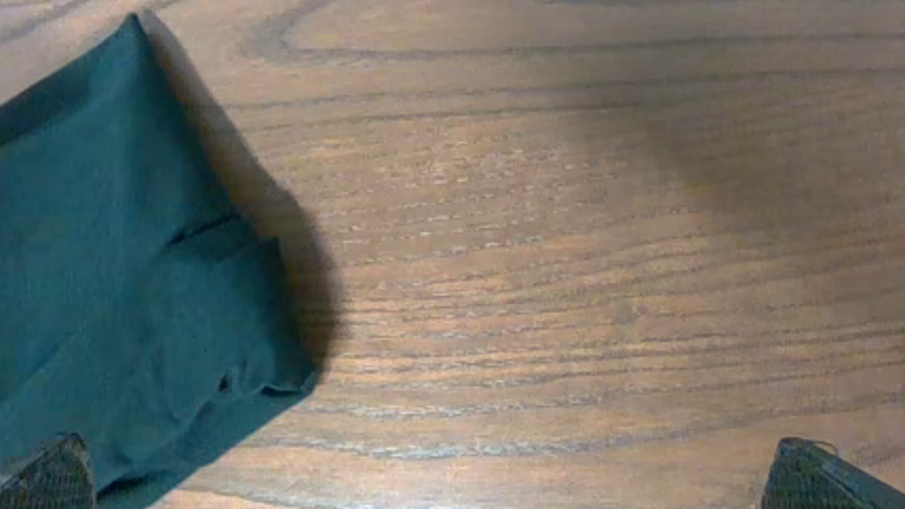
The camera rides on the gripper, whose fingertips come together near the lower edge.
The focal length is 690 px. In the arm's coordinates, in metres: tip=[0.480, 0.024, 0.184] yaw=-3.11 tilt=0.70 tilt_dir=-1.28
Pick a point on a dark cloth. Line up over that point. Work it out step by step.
Dark cloth: pixel (41, 296)
Where the gripper would land: (529, 440)
Error right in the image ≈ -0.227 m
Error up in the image ≈ 0.062 m
Image right, in the arm's axes = (cos(yaw), sin(yaw)) = (cos(-3.11), sin(-3.11)) = (-1.000, -0.032)
Image up, in the arm's axes = (-sin(yaw), cos(yaw)) = (0.032, -1.000)
Move = error right × image right + error up × image up = -0.227 × (-1.000, -0.032) + 0.062 × (0.032, -1.000) = (0.229, -0.055) m
New position = tip + move = (0.480, 0.024) + (0.229, -0.055) = (0.709, -0.031) m
Distance to move = √(0.229² + (-0.055)²) = 0.236 m
Lined up before the move (within 0.02 m)? 0.236 ≥ 0.02, so no
